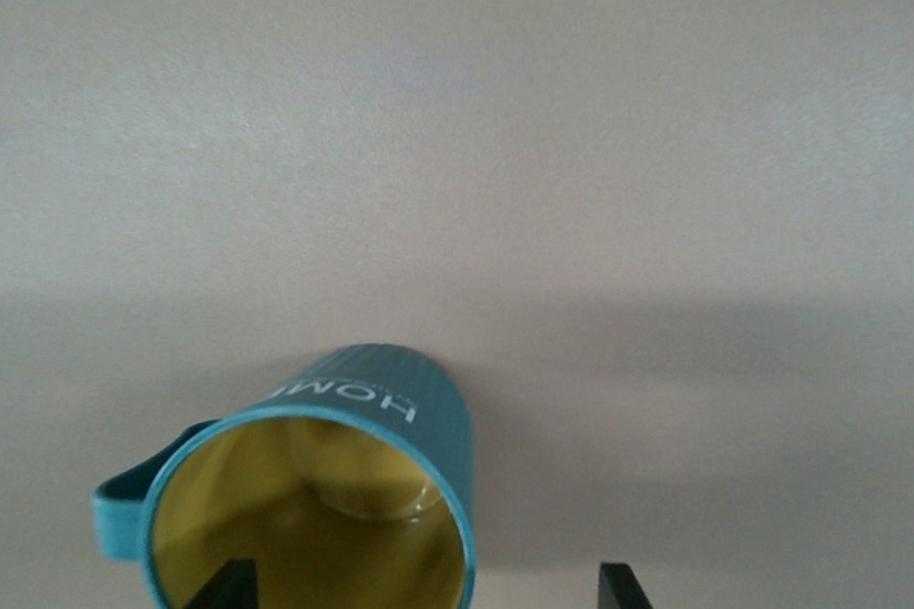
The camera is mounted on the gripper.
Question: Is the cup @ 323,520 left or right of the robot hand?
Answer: left

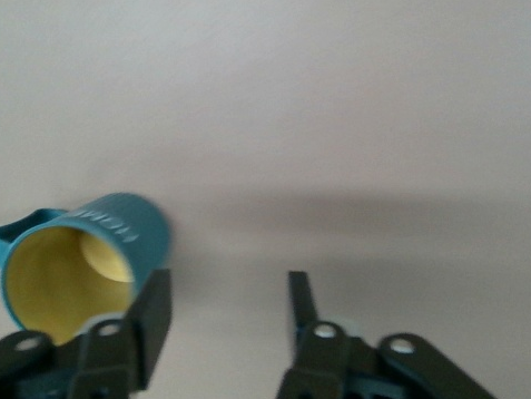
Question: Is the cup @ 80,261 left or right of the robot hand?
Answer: left

